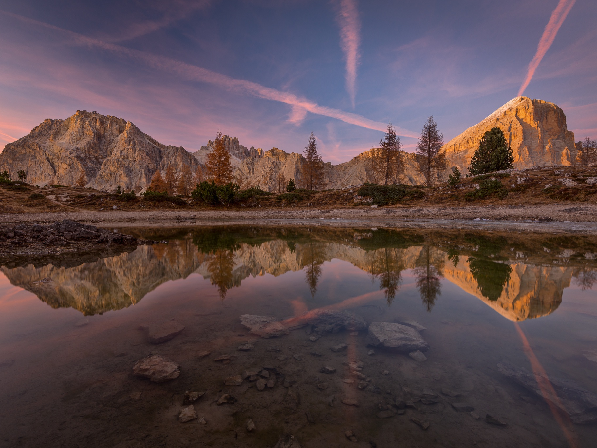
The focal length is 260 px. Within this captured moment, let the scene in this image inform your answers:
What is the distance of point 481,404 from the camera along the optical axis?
8.12ft

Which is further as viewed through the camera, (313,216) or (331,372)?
(313,216)

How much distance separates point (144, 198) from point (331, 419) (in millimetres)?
44556

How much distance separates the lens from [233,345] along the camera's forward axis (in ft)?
11.8

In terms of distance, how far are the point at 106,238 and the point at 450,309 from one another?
1434cm

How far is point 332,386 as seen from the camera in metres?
2.74

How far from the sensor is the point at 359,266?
810 cm

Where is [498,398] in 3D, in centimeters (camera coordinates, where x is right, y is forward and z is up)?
(192, 254, -168)

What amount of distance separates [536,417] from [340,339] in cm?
207

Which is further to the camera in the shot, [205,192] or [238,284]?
[205,192]

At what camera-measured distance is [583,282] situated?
600 centimetres

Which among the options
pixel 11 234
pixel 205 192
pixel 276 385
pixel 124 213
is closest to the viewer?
pixel 276 385

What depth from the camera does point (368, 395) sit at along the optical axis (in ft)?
8.57

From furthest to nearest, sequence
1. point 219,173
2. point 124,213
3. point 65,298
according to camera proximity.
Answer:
point 219,173 > point 124,213 > point 65,298

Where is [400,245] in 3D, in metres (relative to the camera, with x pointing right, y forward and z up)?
(4.52, 11.70, -0.98)

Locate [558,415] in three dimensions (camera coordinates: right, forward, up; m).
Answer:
(2.27, 2.31, -1.67)

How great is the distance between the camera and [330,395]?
2623mm

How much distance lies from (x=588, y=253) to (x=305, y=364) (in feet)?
38.6

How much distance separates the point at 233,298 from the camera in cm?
547

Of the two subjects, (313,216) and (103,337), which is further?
(313,216)

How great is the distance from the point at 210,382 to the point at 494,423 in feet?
8.93

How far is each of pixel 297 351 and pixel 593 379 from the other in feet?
10.3

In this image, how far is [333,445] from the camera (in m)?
2.06
